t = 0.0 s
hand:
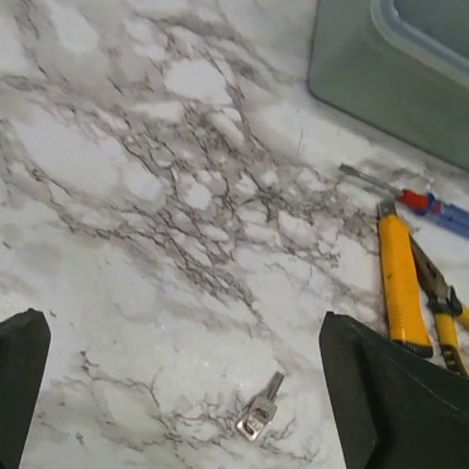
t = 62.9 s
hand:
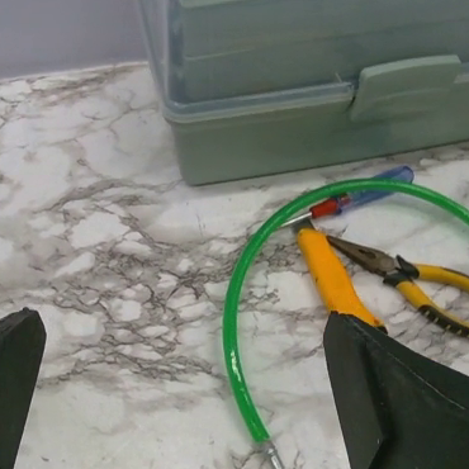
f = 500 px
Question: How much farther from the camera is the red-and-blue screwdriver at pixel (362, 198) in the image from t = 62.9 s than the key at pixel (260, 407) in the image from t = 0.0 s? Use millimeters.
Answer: 125 mm

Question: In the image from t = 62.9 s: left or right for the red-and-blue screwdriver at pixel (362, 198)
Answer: Right

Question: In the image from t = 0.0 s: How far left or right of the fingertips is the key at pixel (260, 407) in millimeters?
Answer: Right 48 mm

